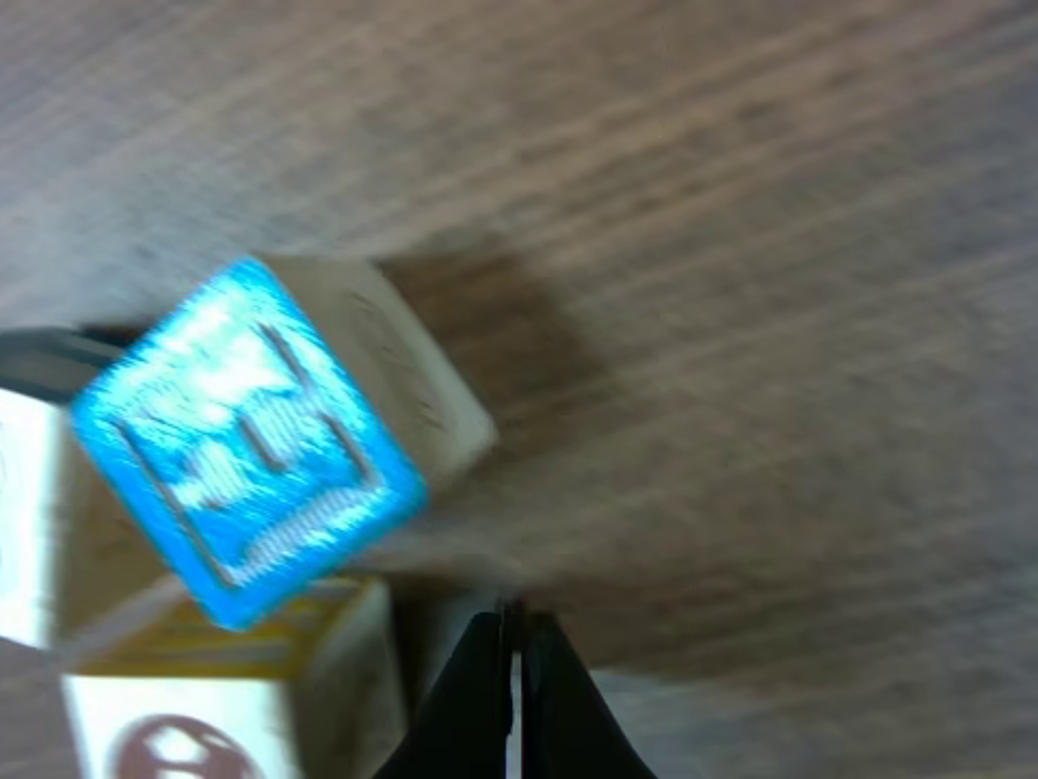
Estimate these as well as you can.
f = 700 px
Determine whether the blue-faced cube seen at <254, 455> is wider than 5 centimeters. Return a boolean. False
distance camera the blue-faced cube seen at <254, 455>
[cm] 7.1 centimeters
